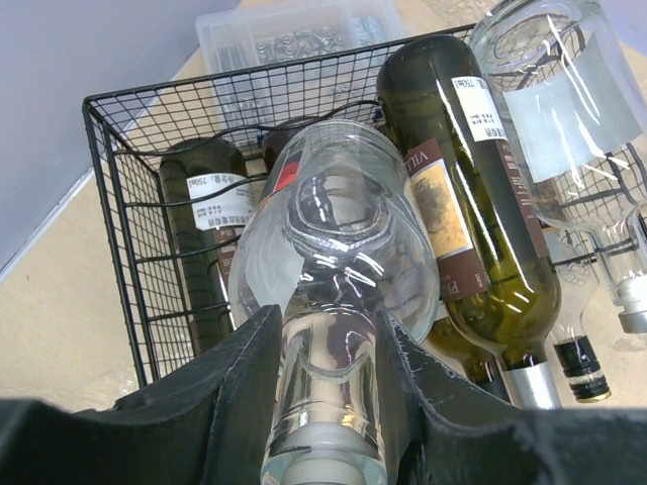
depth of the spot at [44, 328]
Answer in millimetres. 404 millimetres
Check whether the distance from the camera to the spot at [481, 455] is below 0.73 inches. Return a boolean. False
